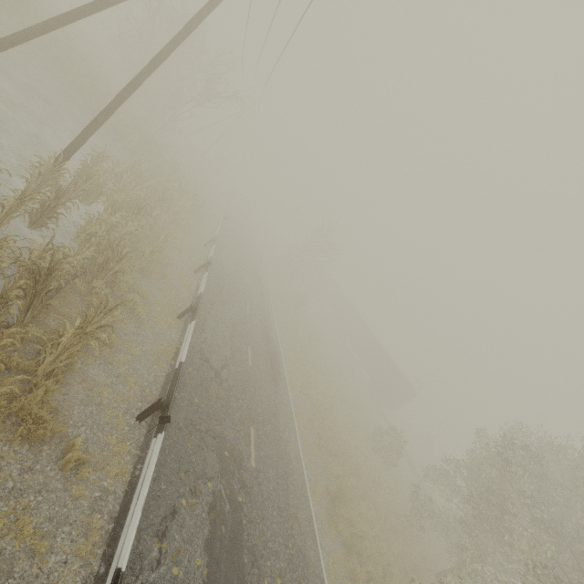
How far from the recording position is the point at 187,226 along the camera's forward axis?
19.3m

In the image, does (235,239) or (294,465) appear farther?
(235,239)

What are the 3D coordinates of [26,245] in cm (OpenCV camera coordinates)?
(-755, -134, 831)

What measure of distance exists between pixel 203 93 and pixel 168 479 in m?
26.6

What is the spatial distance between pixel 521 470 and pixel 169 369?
47.0 ft

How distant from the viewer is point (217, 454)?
338 inches

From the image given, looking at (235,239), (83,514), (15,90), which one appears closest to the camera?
(83,514)

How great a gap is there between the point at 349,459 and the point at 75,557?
52.9 ft

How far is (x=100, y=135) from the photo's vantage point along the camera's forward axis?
1812 cm

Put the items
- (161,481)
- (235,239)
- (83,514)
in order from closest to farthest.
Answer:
(83,514) → (161,481) → (235,239)

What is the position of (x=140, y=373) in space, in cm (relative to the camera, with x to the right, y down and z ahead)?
(-437, 236, 845)

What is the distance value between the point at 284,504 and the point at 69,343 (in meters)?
8.32

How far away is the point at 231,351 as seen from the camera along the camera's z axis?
1342 cm

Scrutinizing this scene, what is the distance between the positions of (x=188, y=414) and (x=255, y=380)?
5071 mm

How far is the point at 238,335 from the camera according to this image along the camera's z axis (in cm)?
1527

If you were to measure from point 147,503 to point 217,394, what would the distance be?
14.5 ft

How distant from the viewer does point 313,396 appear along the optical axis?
19.2 m

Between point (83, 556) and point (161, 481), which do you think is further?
point (161, 481)

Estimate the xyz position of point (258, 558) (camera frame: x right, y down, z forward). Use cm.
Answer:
(-85, 682, 746)

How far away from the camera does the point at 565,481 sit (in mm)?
13594

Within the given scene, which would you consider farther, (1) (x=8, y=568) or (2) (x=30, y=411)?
(2) (x=30, y=411)

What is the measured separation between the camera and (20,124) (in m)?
11.8

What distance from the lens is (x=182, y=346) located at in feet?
32.3
